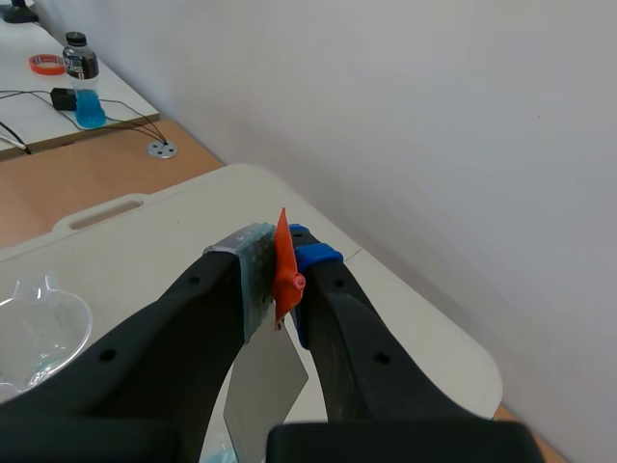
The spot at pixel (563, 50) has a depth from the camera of 43.7 centimetres.
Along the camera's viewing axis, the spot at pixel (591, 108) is 44.2 centimetres out.
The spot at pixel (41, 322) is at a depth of 40.6 centimetres.
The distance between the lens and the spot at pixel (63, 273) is 45.1 centimetres.
